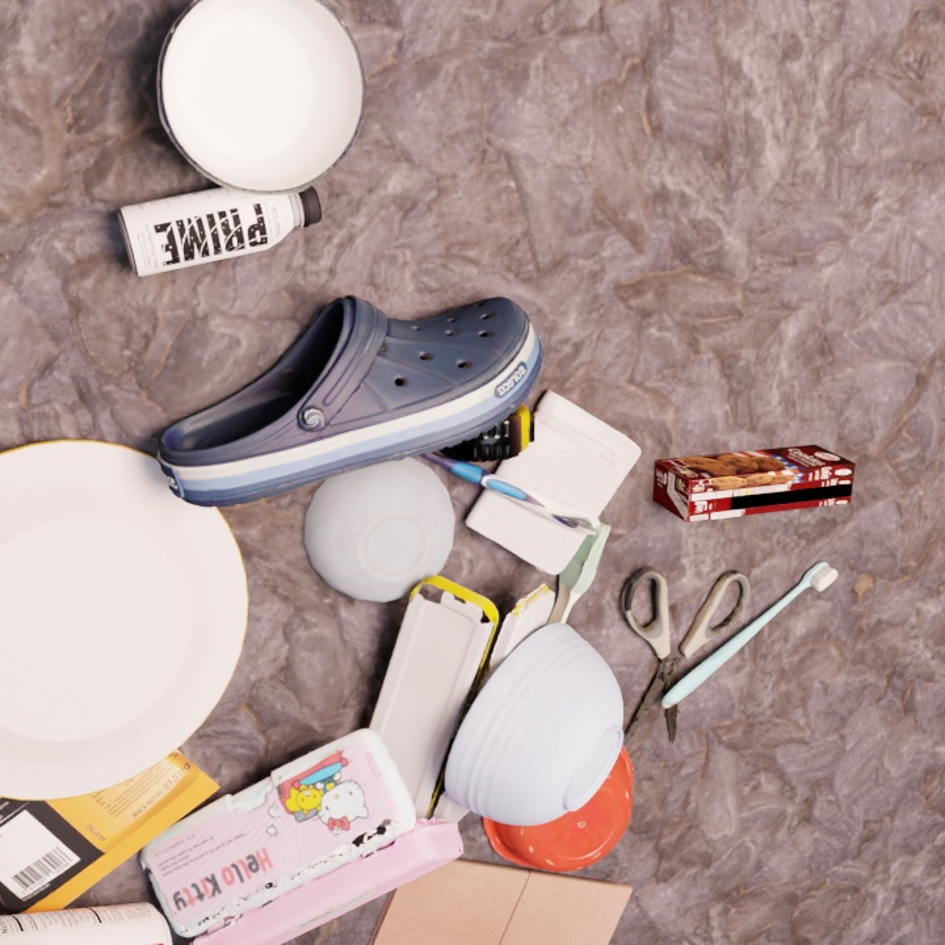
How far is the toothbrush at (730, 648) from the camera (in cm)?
95.9
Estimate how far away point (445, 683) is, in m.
0.824
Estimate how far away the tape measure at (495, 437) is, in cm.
80.2
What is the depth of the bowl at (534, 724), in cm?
84.1
